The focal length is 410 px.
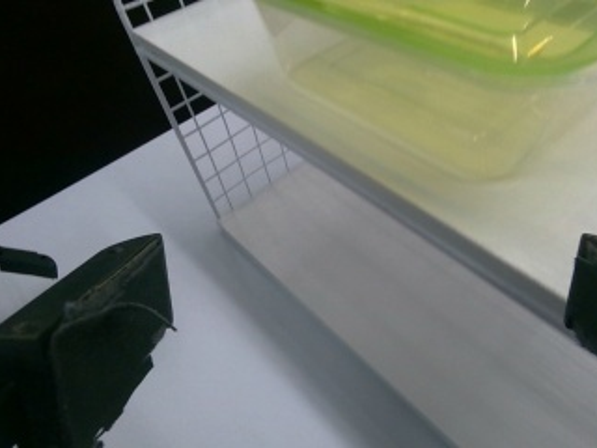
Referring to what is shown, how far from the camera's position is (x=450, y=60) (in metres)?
0.101

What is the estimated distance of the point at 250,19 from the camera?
0.255 m

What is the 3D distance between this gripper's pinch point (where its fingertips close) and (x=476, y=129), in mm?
78

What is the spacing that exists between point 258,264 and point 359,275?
9.3 centimetres

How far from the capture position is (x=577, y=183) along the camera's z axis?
128mm

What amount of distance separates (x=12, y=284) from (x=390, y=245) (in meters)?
0.369

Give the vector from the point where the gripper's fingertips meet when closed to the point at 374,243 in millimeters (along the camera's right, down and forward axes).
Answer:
(49, 11, 244)

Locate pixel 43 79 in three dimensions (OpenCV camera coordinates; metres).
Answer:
(-0.627, -0.359, 1.053)

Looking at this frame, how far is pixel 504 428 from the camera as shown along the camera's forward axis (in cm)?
24.6

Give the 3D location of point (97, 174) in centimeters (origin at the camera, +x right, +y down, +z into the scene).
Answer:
(-24.4, -6.1, 51.6)

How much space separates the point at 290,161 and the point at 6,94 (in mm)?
917

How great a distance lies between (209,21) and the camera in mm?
261

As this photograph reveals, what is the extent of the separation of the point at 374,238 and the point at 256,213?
120 millimetres

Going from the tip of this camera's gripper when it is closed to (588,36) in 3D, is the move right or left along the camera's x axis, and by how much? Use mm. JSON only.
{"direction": "right", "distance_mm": 57}

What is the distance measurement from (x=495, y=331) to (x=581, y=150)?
7.34 inches

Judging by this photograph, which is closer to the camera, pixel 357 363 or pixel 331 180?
pixel 357 363

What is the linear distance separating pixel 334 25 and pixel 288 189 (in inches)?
11.47

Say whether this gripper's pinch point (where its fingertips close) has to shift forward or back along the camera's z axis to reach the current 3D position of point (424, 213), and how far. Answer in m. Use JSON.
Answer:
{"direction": "forward", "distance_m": 0.021}

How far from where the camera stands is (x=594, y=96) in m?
0.156

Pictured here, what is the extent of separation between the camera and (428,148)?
150 millimetres

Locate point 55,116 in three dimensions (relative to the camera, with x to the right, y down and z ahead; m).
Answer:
(-0.633, -0.281, 1.110)

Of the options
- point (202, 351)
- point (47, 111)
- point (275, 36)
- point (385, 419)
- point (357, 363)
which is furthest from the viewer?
point (47, 111)

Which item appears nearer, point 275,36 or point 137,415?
point 275,36

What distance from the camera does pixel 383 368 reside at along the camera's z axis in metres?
0.285

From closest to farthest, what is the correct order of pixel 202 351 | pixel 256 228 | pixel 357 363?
pixel 357 363 → pixel 202 351 → pixel 256 228

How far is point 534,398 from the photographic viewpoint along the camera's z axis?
25.3 centimetres

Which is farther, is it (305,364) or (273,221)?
(273,221)
